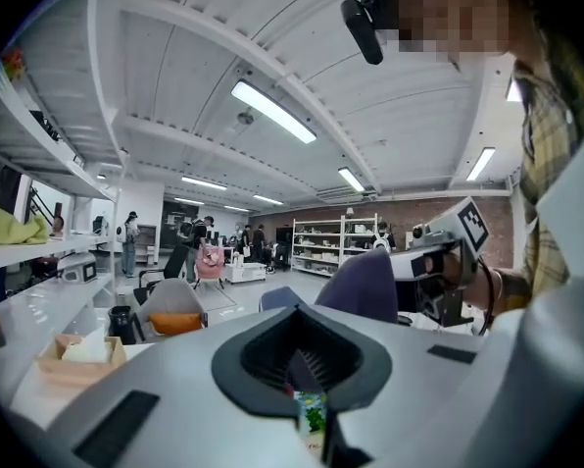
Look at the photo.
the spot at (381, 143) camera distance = 2.15 m
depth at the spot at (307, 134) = 1.77 m
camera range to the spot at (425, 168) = 2.50 m
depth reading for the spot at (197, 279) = 2.98 m
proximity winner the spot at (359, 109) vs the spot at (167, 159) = the spot at (359, 109)
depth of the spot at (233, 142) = 2.52 m
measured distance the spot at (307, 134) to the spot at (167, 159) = 3.60 m
